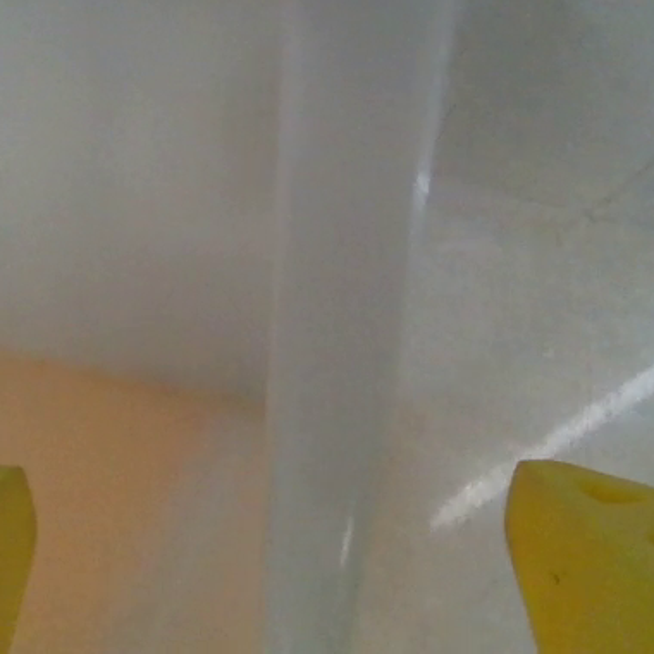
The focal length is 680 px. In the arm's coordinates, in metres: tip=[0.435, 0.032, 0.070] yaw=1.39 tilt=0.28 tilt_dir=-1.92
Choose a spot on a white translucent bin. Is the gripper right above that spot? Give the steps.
White translucent bin: at (351, 345)
Spot straight below the gripper: (330, 330)
Gap right in the image ~ 0.004 m
Gap up in the image ~ -0.005 m
Image right, in the arm's axes = (cos(yaw), sin(yaw)) = (cos(1.39), sin(1.39)) = (0.180, 0.984)
Image up, in the arm's axes = (-sin(yaw), cos(yaw)) = (-0.984, 0.180)
Move = gap right * image right + gap up * image up = 0.004 * (0.180, 0.984) + (-0.005) * (-0.984, 0.180) = (0.006, 0.003) m
New position = tip + move = (0.435, 0.032) + (0.006, 0.003) = (0.441, 0.035) m
Length of the move = sqrt(0.006**2 + 0.003**2) = 0.007 m
Lined up (within 0.02 m)? 0.007 < 0.02, so yes
